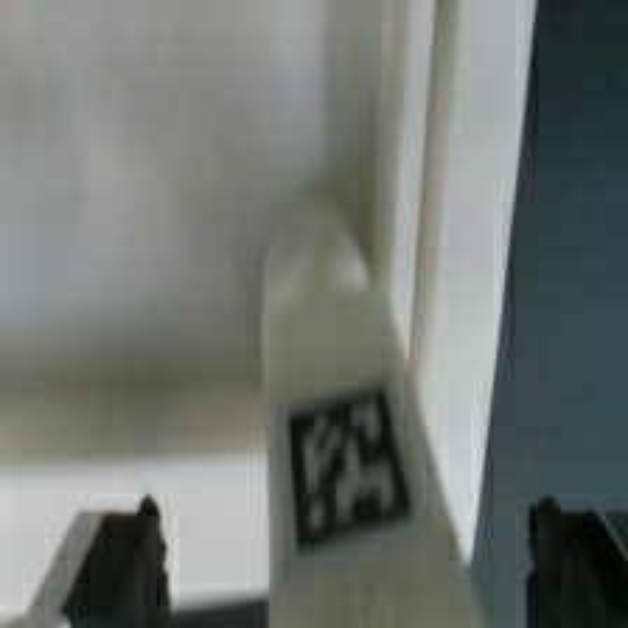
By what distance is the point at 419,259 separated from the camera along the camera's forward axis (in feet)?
0.401

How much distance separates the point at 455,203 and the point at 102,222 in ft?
0.342

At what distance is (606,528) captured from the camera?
74 mm

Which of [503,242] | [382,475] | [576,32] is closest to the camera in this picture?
[382,475]

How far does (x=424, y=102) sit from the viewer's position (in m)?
0.114

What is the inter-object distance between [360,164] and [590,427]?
0.369 ft

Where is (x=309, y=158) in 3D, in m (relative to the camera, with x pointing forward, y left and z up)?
(0.140, 0.003, 0.027)

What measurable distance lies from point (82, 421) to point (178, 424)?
0.100 ft

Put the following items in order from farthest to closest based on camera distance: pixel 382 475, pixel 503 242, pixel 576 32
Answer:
pixel 576 32 → pixel 503 242 → pixel 382 475

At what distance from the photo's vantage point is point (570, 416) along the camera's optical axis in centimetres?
17.3

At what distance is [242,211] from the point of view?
0.140 m

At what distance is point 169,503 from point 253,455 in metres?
0.025

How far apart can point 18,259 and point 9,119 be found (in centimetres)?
2.3

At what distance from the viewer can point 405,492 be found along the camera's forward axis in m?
0.079

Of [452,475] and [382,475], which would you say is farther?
[452,475]

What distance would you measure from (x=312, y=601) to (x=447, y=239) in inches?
2.85

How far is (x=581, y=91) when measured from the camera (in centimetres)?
14.9

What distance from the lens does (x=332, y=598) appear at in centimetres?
7.2

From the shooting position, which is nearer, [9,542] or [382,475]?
[382,475]

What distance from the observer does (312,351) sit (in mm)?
99

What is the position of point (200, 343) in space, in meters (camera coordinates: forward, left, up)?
(0.146, 0.039, -0.006)

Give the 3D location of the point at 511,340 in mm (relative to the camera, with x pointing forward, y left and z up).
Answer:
(163, -71, -7)

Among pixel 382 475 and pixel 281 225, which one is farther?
pixel 281 225
